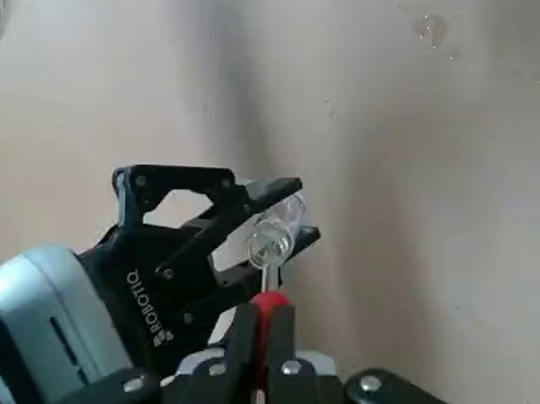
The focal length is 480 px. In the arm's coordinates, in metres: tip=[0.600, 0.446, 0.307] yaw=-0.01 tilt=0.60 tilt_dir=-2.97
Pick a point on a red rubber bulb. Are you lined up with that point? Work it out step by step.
Red rubber bulb: at (270, 302)
Where the gripper would land if lowered vertically: (488, 159)
Offset right in the image ≈ 0.003 m
Offset up in the image ≈ 0.012 m (measured parallel to the ground, though from here the point appears below the landing spot)
Image right, in the arm's axes = (cos(yaw), sin(yaw)) = (cos(-0.01), sin(-0.01)) = (1.000, -0.010)
Image up, in the arm's axes = (-sin(yaw), cos(yaw)) = (0.010, 1.000)
Move = offset right * image right + offset up * image up = 0.003 * (1.000, -0.010) + 0.012 * (0.010, 1.000) = (0.003, 0.012) m
New position = tip + move = (0.600, 0.446) + (0.003, 0.012) = (0.603, 0.458) m
Distance to move = sqrt(0.003^2 + 0.012^2) = 0.012 m
Lined up (within 0.02 m)? 0.012 < 0.02, so yes
